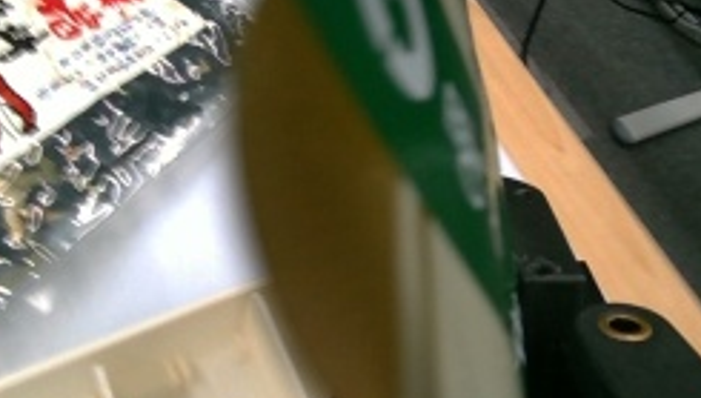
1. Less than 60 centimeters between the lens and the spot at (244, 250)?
yes
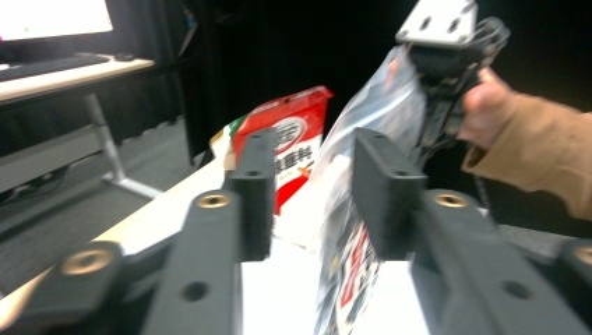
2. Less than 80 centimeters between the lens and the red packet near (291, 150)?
yes
